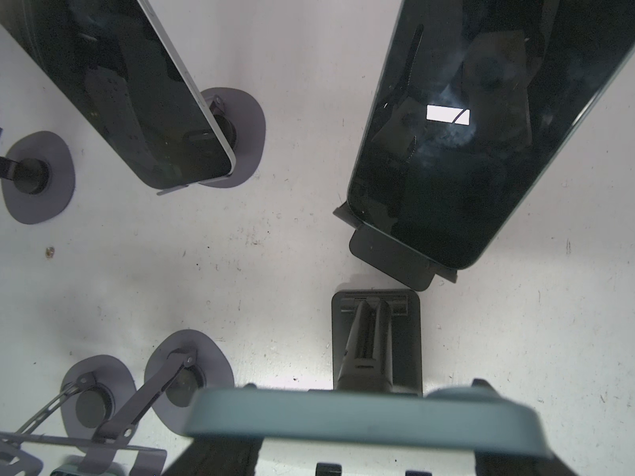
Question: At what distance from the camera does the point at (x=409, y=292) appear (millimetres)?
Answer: 201

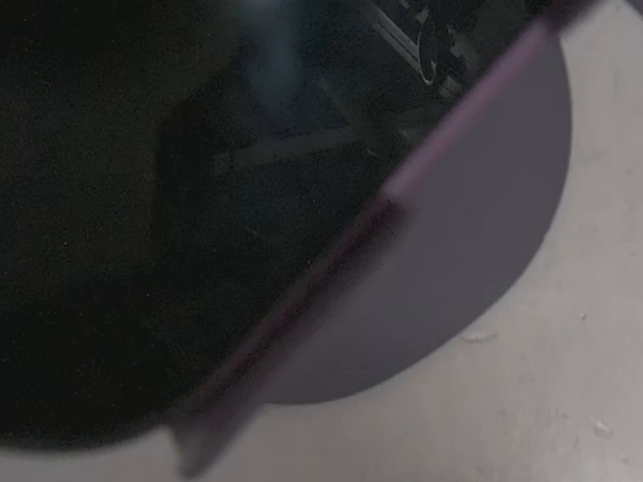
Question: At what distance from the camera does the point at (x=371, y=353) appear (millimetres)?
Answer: 113

